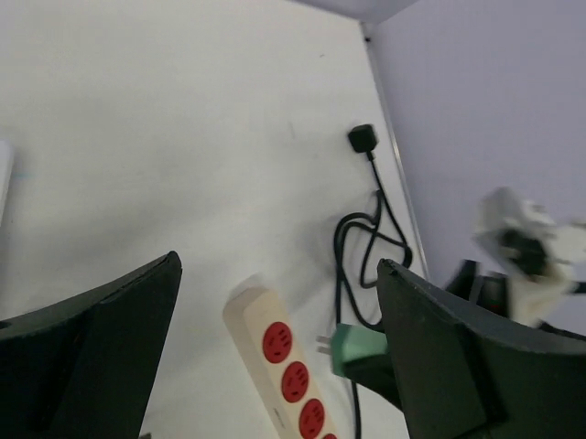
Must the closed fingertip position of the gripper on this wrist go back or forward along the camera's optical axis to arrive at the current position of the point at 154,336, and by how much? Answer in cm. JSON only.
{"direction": "back", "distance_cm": 2.6}

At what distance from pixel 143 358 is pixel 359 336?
205mm

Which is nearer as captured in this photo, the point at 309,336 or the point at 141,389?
the point at 141,389

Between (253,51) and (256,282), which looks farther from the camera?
(253,51)

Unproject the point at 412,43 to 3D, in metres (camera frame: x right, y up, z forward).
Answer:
(0.210, 0.310, 0.617)

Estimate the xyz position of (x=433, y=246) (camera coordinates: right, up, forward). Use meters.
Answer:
(0.274, -0.048, 0.691)

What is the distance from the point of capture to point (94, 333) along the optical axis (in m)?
0.087

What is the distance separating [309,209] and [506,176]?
0.365 metres

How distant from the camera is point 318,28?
0.500m

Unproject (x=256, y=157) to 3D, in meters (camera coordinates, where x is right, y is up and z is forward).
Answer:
(-0.037, 0.068, 0.382)

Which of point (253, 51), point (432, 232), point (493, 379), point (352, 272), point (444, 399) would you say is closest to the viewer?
point (493, 379)

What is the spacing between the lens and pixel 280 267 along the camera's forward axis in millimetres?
385

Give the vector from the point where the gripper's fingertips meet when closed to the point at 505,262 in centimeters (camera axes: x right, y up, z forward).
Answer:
(11.8, -0.4, 3.7)

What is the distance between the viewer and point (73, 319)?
81mm

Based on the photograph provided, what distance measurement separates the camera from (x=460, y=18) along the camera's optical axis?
56.0 cm

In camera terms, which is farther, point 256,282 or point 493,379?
point 256,282

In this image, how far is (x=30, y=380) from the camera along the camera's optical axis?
66 millimetres

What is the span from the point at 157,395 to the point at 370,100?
506mm

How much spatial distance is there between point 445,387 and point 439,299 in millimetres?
24

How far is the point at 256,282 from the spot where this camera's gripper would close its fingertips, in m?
0.216

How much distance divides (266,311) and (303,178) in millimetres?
174

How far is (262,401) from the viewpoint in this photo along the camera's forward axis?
34.4 cm

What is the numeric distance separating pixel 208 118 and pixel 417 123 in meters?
0.441

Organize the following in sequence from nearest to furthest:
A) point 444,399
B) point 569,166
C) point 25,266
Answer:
1. point 444,399
2. point 25,266
3. point 569,166

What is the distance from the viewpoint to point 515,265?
0.604 feet

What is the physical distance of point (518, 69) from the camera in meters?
0.529

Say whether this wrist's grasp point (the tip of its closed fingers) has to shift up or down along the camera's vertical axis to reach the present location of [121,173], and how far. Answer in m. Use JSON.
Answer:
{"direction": "up", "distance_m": 0.055}
